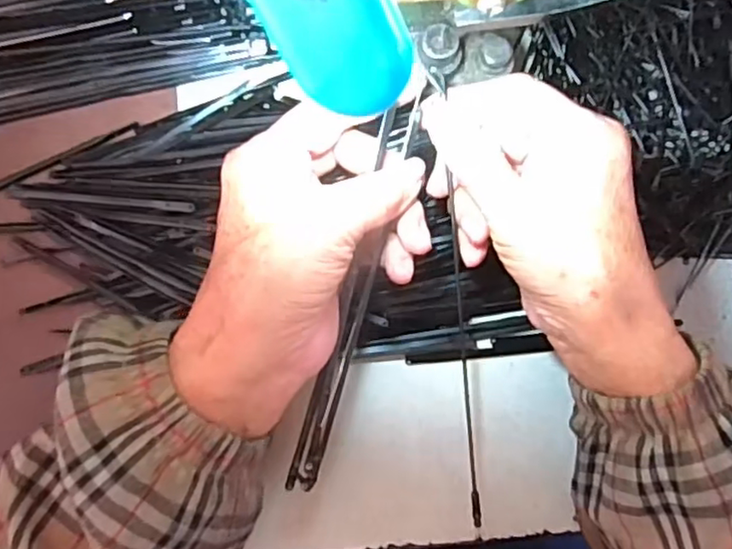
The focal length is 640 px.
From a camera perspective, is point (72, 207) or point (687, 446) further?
point (72, 207)

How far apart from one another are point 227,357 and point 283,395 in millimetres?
35

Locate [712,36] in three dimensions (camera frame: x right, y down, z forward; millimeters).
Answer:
(180, -123, 330)

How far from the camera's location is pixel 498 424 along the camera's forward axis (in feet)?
1.06

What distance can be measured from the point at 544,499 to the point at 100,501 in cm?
20.7

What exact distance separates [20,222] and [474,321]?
23.6cm

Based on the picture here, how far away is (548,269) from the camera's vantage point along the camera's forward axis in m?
0.24

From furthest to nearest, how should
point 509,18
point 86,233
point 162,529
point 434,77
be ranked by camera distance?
1. point 86,233
2. point 434,77
3. point 509,18
4. point 162,529

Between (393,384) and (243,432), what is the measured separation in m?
0.10

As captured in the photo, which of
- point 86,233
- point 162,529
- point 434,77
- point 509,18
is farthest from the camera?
point 86,233

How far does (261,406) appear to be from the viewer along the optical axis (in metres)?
0.24

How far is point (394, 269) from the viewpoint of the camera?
0.26 metres

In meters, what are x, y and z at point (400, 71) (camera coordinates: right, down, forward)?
(0.007, -0.043, 0.133)

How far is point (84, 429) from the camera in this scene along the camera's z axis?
0.22m

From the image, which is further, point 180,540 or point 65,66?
point 65,66

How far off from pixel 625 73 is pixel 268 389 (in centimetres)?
24.6

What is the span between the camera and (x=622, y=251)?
9.37 inches

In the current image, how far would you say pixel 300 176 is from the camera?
25.9cm

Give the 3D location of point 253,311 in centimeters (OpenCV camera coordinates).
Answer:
(-3.9, 1.3, 22.3)

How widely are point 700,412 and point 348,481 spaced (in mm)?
162

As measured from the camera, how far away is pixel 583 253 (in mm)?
239

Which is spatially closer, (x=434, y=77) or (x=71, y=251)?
(x=434, y=77)

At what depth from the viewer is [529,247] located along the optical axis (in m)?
0.25
